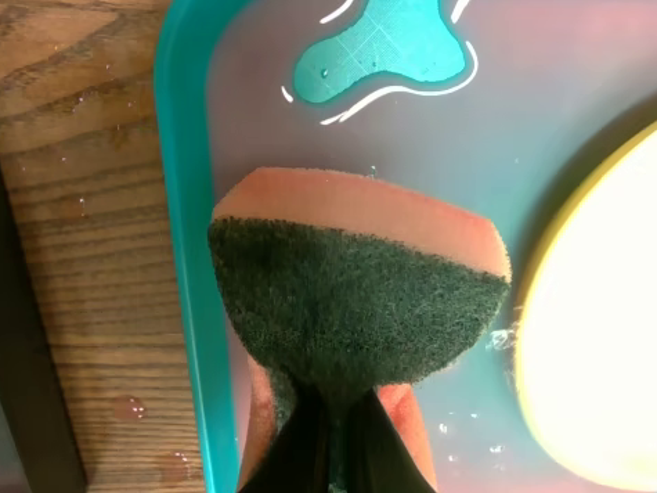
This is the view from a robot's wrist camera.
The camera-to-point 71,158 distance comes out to 15.9 centimeters.
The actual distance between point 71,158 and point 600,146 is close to 19.6 centimeters.
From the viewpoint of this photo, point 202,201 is 16.3 centimeters away.
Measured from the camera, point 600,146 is 17.0 centimeters away.
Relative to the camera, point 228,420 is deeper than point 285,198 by 11.5 centimeters.
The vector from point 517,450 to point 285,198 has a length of 20.7 centimeters.
